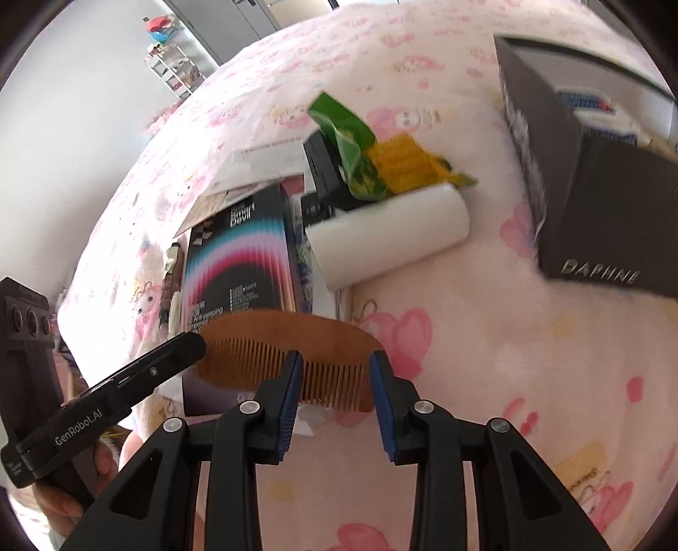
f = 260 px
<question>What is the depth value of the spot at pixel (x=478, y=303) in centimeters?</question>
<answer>14.2</answer>
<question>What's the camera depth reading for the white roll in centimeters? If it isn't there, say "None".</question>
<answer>14.7</answer>
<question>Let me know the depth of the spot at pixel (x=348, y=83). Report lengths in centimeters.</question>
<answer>31.1</answer>
